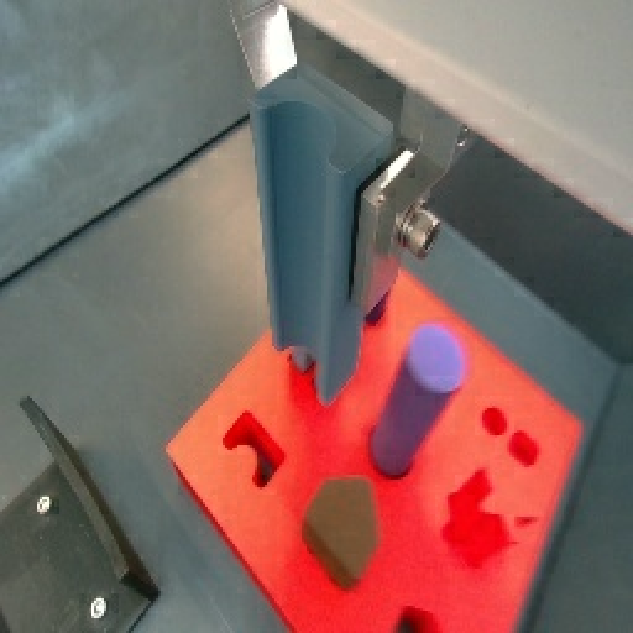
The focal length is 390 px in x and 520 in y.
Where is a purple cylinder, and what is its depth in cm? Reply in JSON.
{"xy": [433, 367], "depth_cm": 20.4}
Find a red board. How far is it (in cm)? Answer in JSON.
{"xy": [466, 532], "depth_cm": 24.5}
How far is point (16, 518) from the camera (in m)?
0.288
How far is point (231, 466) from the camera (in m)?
0.274
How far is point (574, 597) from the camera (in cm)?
27.9
